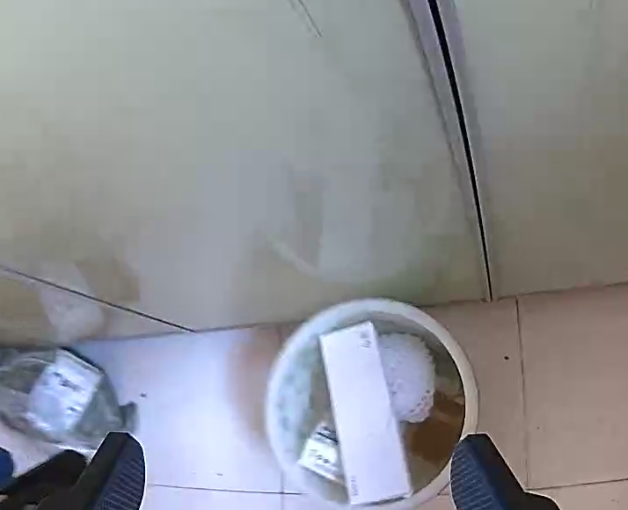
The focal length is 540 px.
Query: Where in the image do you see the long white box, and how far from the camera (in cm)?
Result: (366,425), 41.4 cm
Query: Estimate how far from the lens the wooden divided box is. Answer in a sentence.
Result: I can't answer that: there isn't a wooden divided box in the photo.
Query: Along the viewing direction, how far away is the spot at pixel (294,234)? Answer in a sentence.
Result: Seen from the camera, the spot at pixel (294,234) lies at a depth of 29.7 cm.
